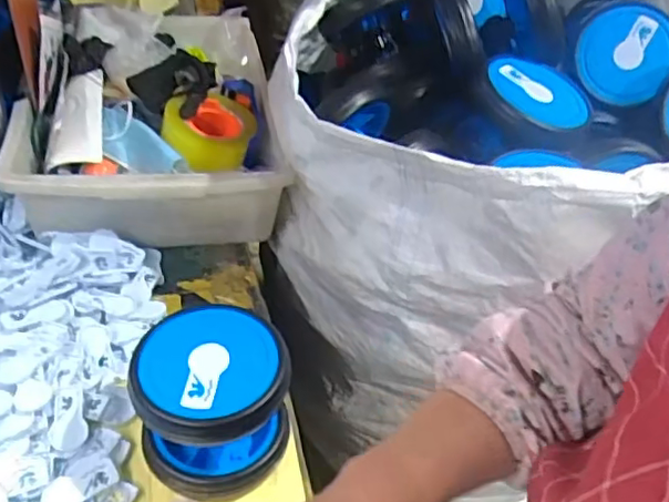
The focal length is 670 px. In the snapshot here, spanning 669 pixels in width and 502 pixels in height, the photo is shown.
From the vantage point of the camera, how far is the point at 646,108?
0.792m

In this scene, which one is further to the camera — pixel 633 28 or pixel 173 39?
pixel 173 39

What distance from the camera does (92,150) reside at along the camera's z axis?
0.825 meters

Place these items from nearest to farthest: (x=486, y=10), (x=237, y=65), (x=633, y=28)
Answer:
(x=633, y=28) < (x=486, y=10) < (x=237, y=65)

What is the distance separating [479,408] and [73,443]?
398 mm

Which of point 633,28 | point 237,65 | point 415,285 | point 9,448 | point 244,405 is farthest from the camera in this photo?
point 237,65

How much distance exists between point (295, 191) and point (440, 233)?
0.259 meters

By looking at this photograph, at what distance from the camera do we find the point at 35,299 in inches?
28.30

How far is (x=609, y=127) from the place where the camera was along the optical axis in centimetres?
76.1

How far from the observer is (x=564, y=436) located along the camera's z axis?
1.282 feet

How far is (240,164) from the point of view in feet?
2.790

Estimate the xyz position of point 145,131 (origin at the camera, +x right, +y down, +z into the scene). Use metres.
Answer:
(-0.233, -0.147, 0.821)

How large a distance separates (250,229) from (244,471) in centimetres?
34.1

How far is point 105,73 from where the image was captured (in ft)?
3.099

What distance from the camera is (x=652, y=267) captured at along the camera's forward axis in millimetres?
340

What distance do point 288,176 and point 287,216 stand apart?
0.413ft

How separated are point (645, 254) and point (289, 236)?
1.942 feet

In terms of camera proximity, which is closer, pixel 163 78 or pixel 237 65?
pixel 163 78

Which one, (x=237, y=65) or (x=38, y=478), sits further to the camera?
(x=237, y=65)

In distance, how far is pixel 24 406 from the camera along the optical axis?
0.617 metres

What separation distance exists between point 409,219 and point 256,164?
0.892 ft

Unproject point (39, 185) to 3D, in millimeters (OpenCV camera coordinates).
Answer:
(-320, -71, 720)

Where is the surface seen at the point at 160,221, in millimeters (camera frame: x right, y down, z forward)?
(-210, -36, 802)
